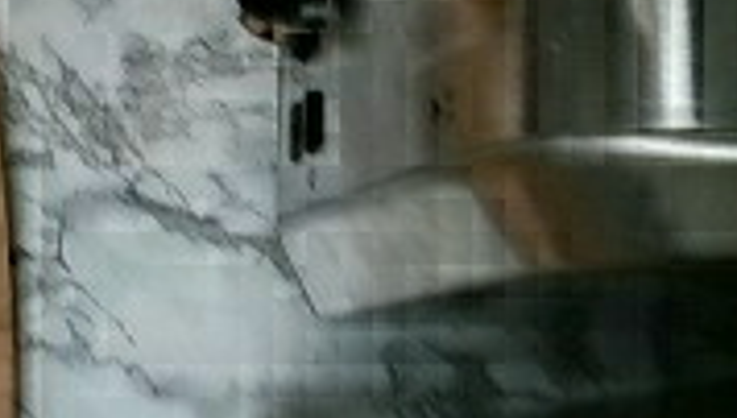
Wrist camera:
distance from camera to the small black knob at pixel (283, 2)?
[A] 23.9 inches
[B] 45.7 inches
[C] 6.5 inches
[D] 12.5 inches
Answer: D
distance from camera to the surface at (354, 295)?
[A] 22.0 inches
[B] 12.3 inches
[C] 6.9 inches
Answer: B
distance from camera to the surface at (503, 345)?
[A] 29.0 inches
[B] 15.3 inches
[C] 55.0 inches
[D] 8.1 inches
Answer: B
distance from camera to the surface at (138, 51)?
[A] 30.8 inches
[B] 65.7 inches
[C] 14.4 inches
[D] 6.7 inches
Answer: C
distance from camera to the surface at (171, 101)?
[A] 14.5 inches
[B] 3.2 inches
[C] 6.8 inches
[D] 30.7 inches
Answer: A
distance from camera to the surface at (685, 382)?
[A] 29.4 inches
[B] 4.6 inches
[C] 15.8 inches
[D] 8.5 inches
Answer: C
